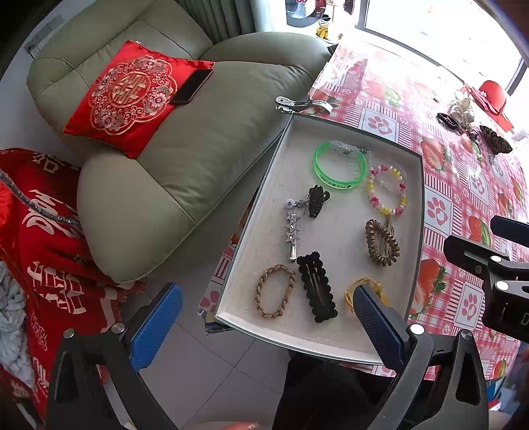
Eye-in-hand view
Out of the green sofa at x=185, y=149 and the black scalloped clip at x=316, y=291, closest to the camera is the black scalloped clip.
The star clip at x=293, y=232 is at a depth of 24.3 cm.
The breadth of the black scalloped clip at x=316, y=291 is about 2.8 cm.
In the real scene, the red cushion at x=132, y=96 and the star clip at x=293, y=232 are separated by 61.6 cm, point to point.
